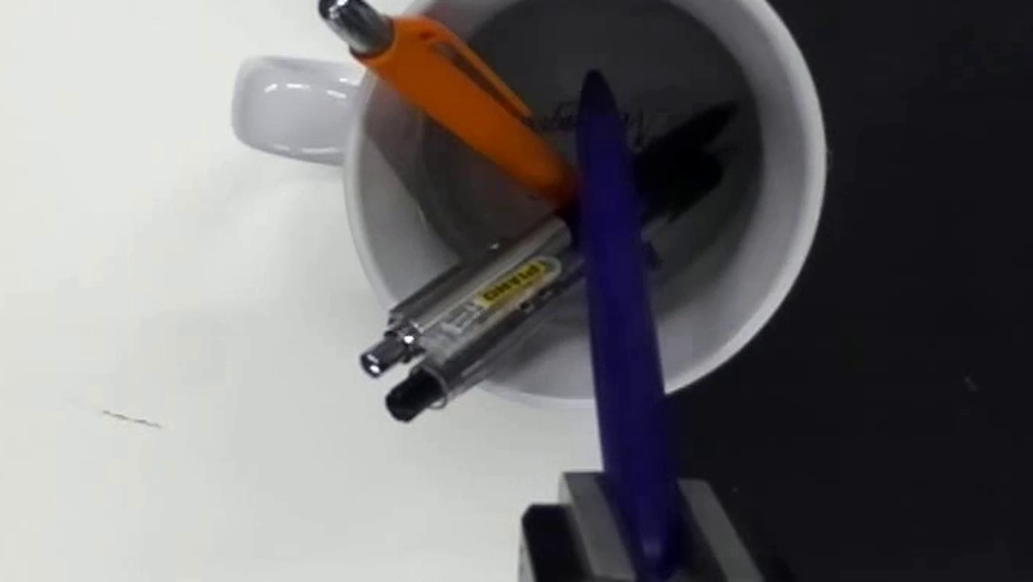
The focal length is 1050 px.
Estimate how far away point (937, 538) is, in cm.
30.4
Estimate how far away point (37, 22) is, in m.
0.300
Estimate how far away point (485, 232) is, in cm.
26.2
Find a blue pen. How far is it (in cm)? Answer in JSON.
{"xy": [627, 370], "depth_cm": 17.6}
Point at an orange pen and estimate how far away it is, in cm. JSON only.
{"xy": [416, 56], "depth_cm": 18.4}
